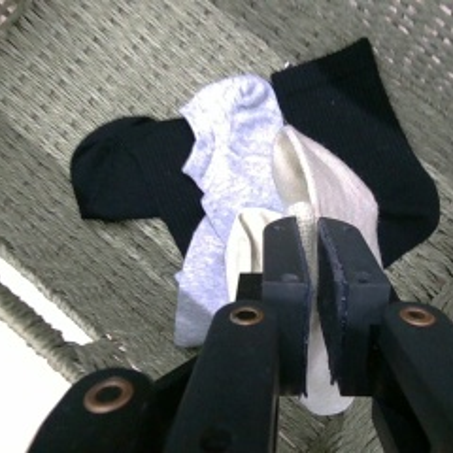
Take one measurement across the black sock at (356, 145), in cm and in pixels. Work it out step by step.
Real span ~ 14.6 cm
Opposite edges: (317, 60), (405, 250)
Span in the image = sqrt((405 - 317)**2 + (250 - 60)**2) = 209 px
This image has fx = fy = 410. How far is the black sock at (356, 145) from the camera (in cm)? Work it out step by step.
Depth = focal length * real span / span in the image = 410 * 14.6 / 209 = 28.6 cm
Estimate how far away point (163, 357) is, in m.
0.262
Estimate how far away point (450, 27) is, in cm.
22.2
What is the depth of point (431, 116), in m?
0.292
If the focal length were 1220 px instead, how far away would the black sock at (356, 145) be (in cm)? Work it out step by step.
Depth = focal length * real span / span in the image = 1220 * 14.6 / 209 = 85.2 cm
